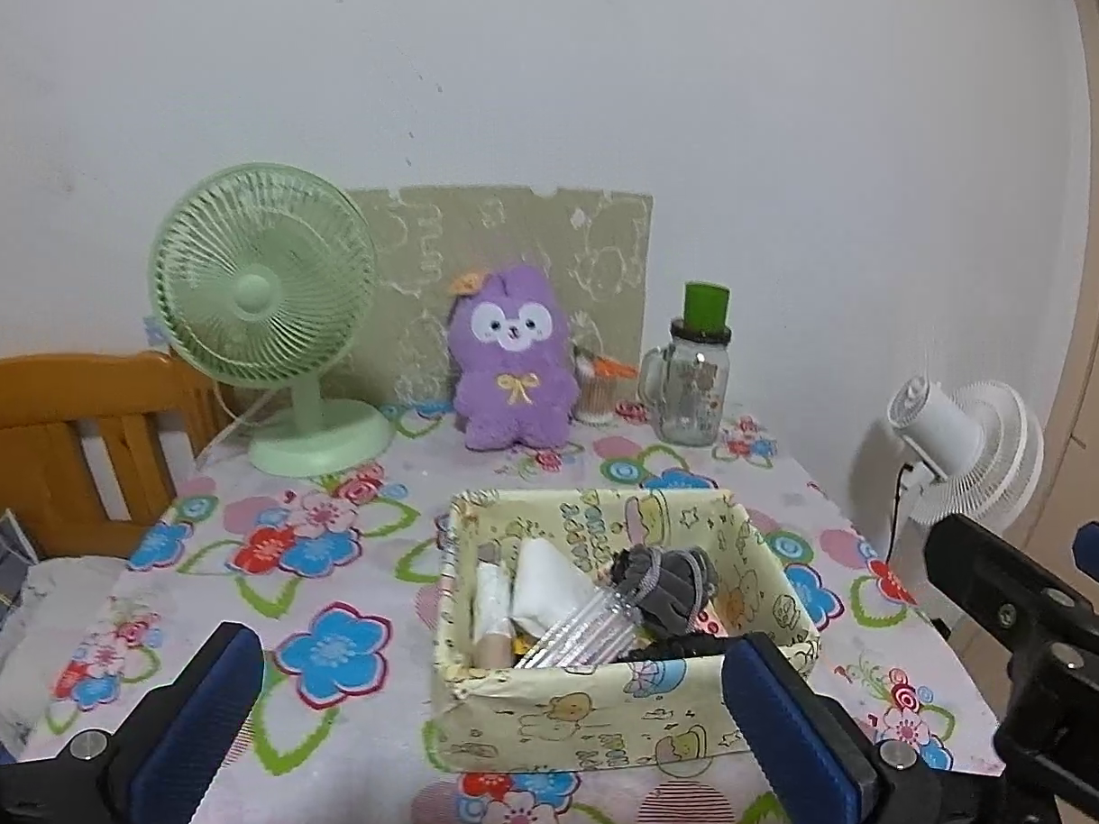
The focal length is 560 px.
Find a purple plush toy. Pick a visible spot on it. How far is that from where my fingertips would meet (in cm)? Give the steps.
Where the fingertips would meet: at (488, 613), depth ≈ 13.1 cm
Purple plush toy: at (510, 345), depth ≈ 59.5 cm
Ahead = object depth − fingertip depth = 59.5 − 13.1 = 46.4 cm
Right of the fingertips ≈ 2.4 cm
Down from the fingertips ≈ -16.8 cm
Distance = √(ahead² + right² + down²) = √(46.4² + 2.4² + (-16.8)²) = 49.4 cm
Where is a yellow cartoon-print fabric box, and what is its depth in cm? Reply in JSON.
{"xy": [645, 712], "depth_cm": 24.6}
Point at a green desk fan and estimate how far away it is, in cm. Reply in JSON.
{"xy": [265, 264], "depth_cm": 42.0}
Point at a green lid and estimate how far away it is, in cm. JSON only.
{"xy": [706, 301], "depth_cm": 55.4}
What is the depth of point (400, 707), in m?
0.325
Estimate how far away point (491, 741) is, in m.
0.248
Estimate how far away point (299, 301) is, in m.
0.445
